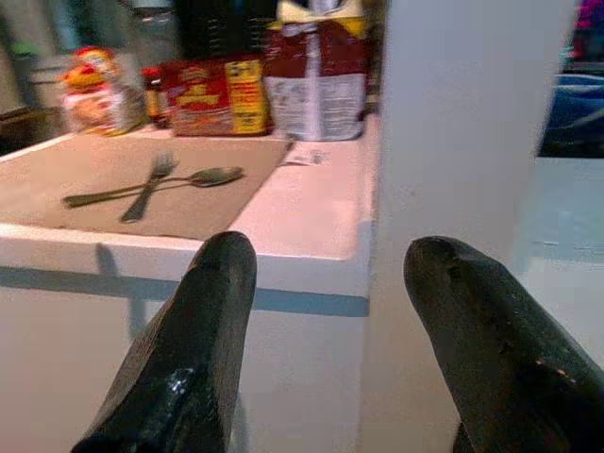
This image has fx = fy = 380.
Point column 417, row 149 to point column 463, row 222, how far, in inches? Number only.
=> 2.5
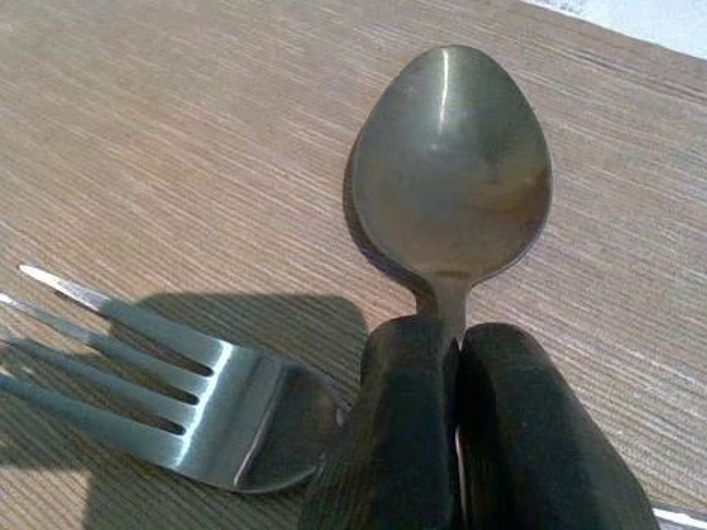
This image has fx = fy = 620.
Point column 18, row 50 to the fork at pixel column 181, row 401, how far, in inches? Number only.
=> 5.2
